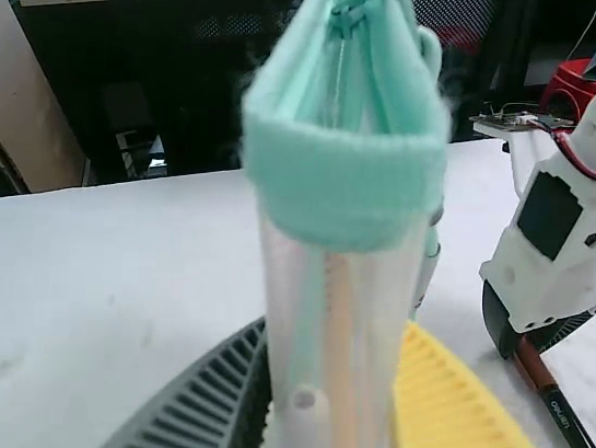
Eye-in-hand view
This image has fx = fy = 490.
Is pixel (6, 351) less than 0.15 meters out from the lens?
No

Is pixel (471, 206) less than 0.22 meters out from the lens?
No

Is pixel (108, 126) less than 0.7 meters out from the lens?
No

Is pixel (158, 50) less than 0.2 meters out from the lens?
No

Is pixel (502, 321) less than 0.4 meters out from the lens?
Yes

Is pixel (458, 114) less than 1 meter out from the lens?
Yes

